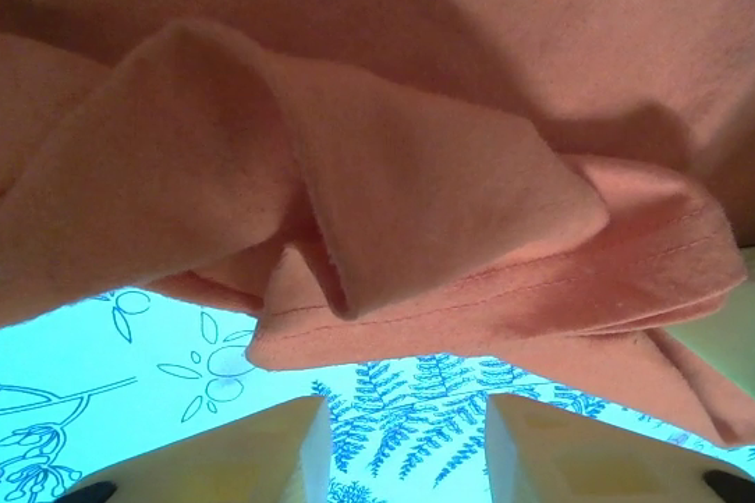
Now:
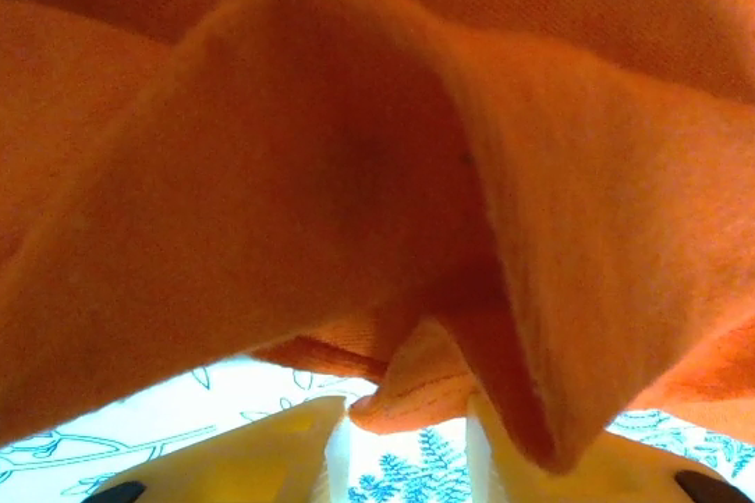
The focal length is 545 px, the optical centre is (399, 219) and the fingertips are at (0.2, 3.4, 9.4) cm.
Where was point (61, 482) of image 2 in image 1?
out of view
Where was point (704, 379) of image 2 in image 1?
[520, 322]
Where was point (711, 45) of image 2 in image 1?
[493, 74]
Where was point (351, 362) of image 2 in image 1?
[240, 299]
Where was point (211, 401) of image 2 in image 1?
[132, 354]
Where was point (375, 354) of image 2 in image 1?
[256, 291]
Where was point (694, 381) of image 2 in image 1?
[513, 323]
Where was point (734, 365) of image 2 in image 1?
[542, 311]
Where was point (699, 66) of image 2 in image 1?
[488, 88]
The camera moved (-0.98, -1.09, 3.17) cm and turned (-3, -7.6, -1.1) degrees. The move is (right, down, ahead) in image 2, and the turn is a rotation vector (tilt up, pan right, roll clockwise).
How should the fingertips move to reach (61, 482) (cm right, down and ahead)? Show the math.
Same point in image 1: out of view, so can't triangulate
Depth by eye ≈ 10.5 cm
Right of the camera = (x - centre x) · depth / focal length = (61 - 399) · 10.5 / 545 = -6.5 cm
Down from the camera = (y - centre y) · depth / focal length = (482 - 219) · 10.5 / 545 = 5.1 cm
Offset = (right, down, depth) - fingertips = (-6.5, 5.1, 10.5) - (0.2, 3.4, 9.4) = (-6.7, 1.7, 1.1) cm
Would the fingertips close on that exact spot? no
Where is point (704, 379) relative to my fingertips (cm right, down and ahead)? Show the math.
Same point in image 1: (520, 322)
Lens distortion: small
With the camera's turn undone = (520, 322) rotated by (3, 7.6, 1.1) degrees = (595, 299)
Parallax in x = 595 - 704 = -109 px
Pixels from centre = 595 - 399 = 196 px
Depth = (focal length · move right - pixels from centre · move ahead) / parallax = (545 · (-0.98) - 196 · 3.17) / (-109) = (-534.1 - 621.32) / (-109) = -1155.42 / (-109) = 10.6 cm
Right of the camera = (x - centre x) · depth / focal length = (704 - 399) · 10.6 / 545 = 5.9 cm
Down from the camera = (y - centre y) · depth / focal length = (379 - 219) · 10.6 / 545 = 3.1 cm
Offset = (right, down, depth) - fingertips = (5.9, 3.1, 10.6) - (0.2, 3.4, 9.4) = (5.7, -0.3, 1.2) cm
Would the fingertips close on that exact spot? no
